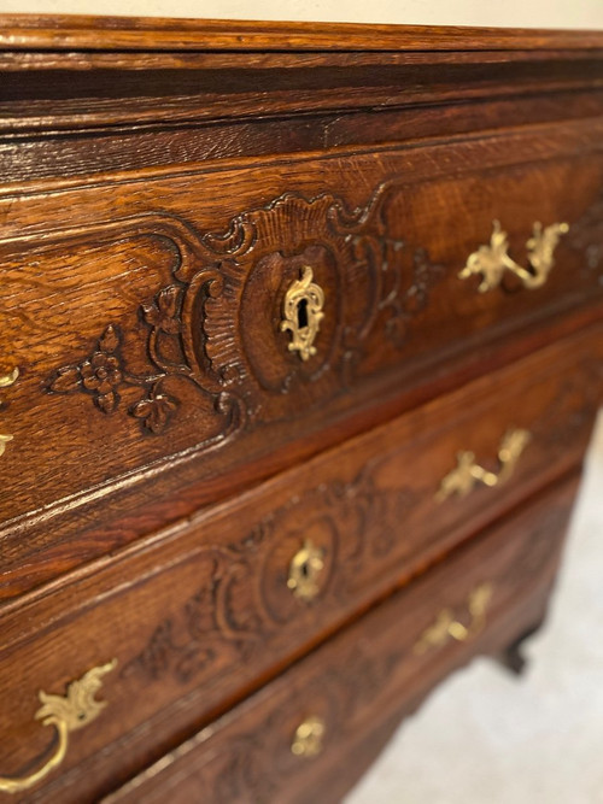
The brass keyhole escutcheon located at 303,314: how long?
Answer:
approximately 7.8 cm
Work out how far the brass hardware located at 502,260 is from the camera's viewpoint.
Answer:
approximately 103.4 cm
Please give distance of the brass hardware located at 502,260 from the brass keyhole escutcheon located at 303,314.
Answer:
approximately 24.2 cm
